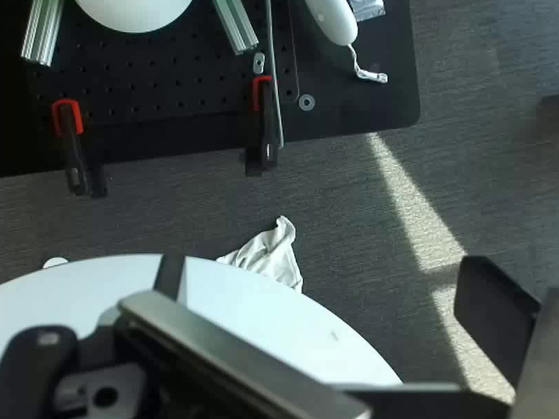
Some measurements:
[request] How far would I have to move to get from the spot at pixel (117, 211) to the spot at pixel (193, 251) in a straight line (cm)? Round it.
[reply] 25 cm
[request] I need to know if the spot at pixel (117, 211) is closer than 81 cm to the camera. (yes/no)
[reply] No
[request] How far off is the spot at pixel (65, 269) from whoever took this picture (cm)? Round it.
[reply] 71 cm
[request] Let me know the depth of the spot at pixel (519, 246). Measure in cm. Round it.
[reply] 169 cm
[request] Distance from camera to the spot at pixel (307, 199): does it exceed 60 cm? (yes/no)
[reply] Yes
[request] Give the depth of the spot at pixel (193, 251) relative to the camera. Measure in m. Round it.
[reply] 1.48 m
